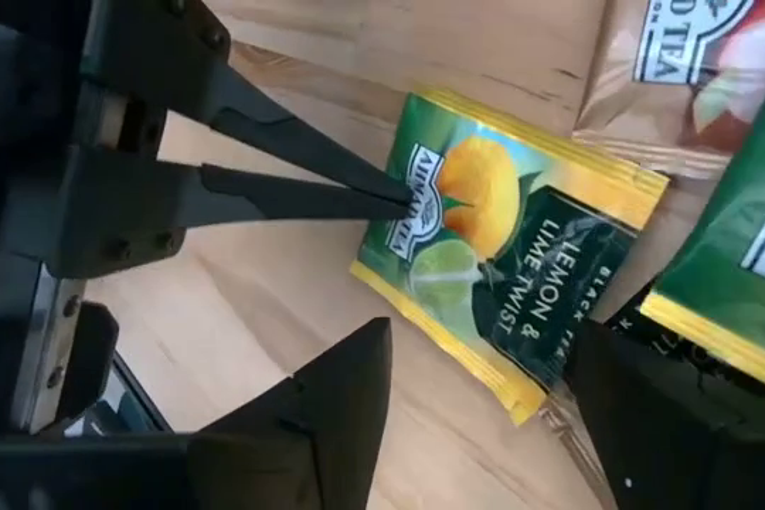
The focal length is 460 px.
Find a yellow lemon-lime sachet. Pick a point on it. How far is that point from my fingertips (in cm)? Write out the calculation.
Where the fingertips would meet: at (489, 333), depth ≈ 10.9 cm
Yellow lemon-lime sachet: at (495, 264), depth ≈ 11.5 cm
Ahead = object depth − fingertip depth = 11.5 − 10.9 = 0.6 cm
Right of the fingertips ≈ 0.2 cm
Down from the fingertips ≈ -1.6 cm
Total distance = √(ahead² + right² + down²) = √(0.6² + 0.2² + (-1.6)²) = 1.7 cm
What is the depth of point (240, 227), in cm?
19.1
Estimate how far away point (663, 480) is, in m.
0.070
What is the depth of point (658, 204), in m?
0.092
